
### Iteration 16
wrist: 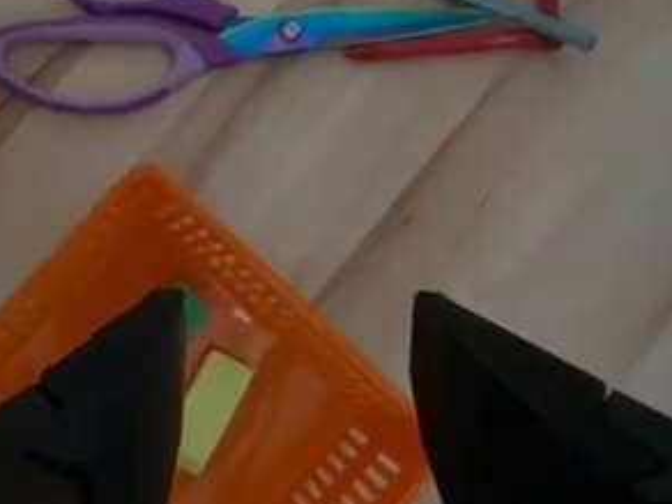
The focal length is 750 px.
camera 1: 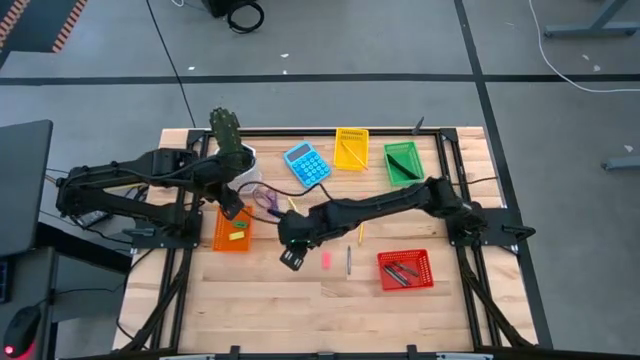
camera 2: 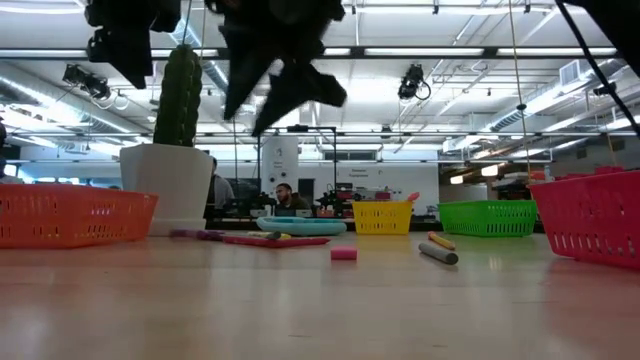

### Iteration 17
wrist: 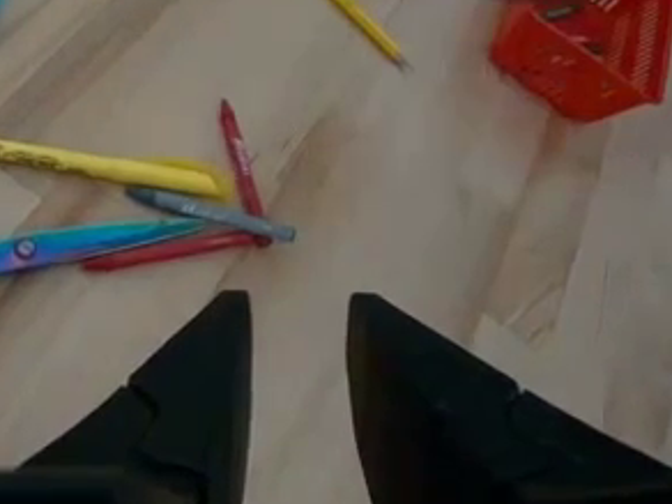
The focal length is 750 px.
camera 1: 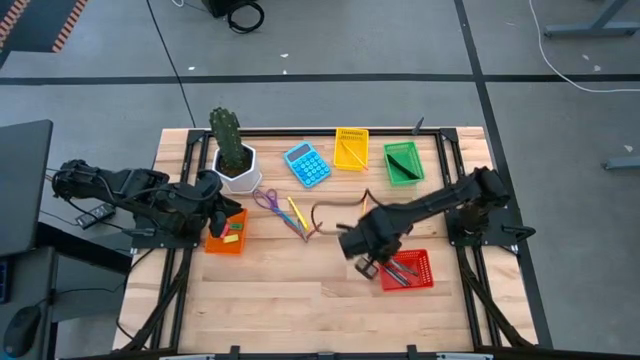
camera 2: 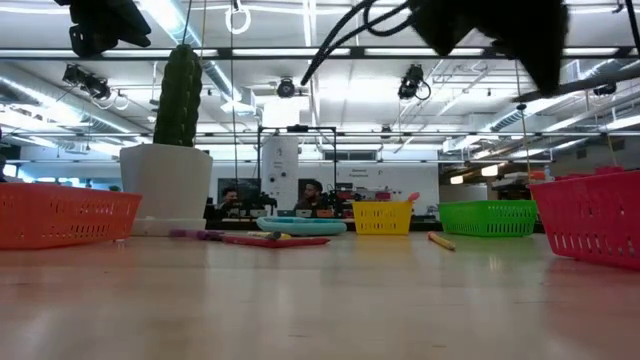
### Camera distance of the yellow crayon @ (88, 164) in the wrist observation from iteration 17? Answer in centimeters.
35.0

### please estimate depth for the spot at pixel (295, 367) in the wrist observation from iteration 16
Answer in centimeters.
31.5

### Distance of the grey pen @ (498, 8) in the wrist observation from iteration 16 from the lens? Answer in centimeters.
32.6

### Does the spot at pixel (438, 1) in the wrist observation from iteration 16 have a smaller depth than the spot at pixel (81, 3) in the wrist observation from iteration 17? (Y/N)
Y.

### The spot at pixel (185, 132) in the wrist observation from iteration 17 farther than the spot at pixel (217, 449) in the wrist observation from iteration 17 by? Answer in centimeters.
32.6

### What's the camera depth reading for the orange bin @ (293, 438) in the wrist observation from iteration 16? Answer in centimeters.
31.7

